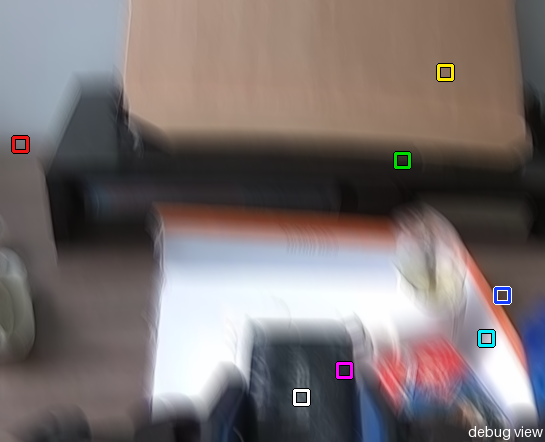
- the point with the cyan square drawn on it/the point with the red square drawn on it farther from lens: the point with the red square drawn on it
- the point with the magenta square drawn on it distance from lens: 14.2 centimeters
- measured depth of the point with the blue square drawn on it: 39.8 centimeters
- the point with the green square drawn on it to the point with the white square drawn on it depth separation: 27.4 centimeters
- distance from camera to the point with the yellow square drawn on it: 43.9 centimeters
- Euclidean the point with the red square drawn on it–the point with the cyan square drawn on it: 51.6 centimeters
